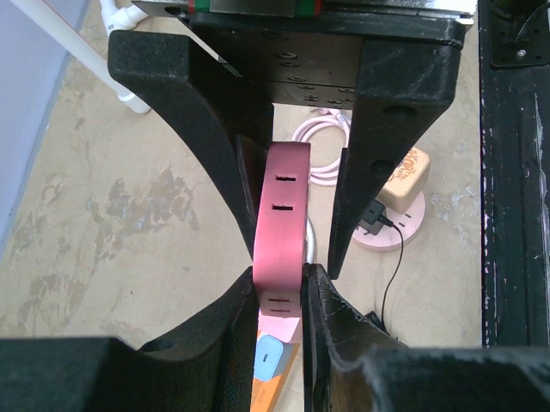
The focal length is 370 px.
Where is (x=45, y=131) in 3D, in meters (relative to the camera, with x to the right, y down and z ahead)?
(-0.403, -0.131, 0.683)

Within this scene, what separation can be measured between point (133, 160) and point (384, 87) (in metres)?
0.579

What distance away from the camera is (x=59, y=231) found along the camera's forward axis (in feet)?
1.973

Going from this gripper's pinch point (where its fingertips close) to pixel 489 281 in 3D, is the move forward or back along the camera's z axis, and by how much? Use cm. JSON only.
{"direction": "forward", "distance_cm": 24.0}

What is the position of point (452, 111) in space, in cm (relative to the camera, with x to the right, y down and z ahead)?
(23.2, -12.4, 46.3)

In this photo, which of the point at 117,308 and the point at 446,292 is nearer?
the point at 446,292

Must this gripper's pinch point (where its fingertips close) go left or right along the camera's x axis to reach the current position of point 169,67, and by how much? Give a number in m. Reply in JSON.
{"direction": "left", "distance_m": 0.028}

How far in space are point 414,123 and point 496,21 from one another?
0.518 meters

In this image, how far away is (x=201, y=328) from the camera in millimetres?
84

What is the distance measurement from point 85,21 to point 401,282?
0.765 meters

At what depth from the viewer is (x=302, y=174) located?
137mm

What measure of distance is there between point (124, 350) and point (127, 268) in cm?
54.7

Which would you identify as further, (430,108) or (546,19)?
(546,19)

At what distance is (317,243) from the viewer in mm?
466

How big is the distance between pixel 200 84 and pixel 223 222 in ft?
1.413

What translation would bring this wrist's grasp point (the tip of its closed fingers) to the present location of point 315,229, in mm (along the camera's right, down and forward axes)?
(48, 5, 324)

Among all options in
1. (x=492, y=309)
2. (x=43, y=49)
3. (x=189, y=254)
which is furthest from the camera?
(x=43, y=49)

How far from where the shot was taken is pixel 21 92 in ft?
2.235

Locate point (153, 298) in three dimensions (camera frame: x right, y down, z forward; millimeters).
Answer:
(-163, 125, 514)

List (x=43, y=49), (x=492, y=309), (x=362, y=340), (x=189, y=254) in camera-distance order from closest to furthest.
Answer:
(x=362, y=340) → (x=492, y=309) → (x=189, y=254) → (x=43, y=49)

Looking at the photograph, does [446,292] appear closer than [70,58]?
Yes

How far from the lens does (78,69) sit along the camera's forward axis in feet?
2.323

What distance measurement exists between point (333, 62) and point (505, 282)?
0.392 m

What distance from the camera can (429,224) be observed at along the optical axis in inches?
16.92

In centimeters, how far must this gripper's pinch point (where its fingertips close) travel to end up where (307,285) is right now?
3.2

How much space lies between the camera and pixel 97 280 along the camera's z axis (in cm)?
55.1

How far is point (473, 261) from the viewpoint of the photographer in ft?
1.318
